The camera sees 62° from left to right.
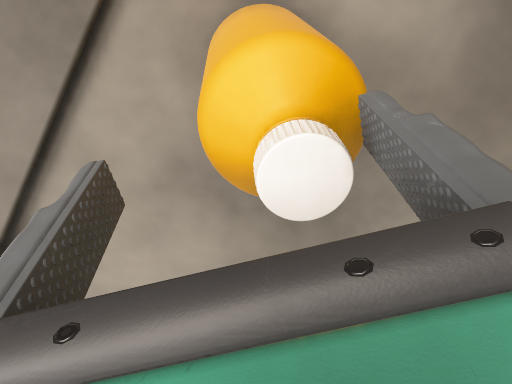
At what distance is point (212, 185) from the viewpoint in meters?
0.41

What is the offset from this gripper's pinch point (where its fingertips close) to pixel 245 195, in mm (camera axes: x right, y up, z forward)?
(-2, -21, 229)

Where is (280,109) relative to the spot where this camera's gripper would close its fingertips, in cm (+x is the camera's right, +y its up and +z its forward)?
(1.9, 1.8, -0.3)

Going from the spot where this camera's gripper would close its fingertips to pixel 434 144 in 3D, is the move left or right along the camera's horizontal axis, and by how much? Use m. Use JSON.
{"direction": "right", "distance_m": 0.059}

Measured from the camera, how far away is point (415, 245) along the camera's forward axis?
70 millimetres

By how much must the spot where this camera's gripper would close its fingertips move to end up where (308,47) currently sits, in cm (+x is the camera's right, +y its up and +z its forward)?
(3.3, 4.9, 0.8)

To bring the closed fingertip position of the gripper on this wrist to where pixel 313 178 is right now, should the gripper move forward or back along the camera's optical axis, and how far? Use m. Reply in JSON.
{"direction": "back", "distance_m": 0.024}

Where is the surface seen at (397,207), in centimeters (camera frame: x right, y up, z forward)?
(14.5, -1.6, 43.2)

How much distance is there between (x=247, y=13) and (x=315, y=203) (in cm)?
17.5

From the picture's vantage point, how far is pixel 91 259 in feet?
0.49

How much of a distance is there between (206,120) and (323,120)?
0.189 feet

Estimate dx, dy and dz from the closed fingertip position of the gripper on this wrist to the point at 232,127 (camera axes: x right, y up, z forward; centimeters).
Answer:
(-0.2, 1.3, 1.0)

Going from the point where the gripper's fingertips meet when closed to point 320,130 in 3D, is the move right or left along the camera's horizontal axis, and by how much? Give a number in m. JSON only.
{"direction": "right", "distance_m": 0.033}

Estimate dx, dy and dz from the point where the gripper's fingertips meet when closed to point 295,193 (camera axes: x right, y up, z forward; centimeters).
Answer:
(2.4, -1.8, -2.1)

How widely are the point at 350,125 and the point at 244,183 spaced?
0.06 metres

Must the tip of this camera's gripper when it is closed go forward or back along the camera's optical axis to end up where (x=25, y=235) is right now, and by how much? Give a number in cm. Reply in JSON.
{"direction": "back", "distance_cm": 5.1}

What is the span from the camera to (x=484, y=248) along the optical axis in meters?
0.07

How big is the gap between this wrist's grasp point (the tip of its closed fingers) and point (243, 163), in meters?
0.02

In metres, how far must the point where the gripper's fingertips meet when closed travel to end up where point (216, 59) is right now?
0.06

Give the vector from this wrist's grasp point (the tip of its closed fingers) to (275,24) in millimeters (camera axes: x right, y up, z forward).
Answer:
(19, 69, 33)
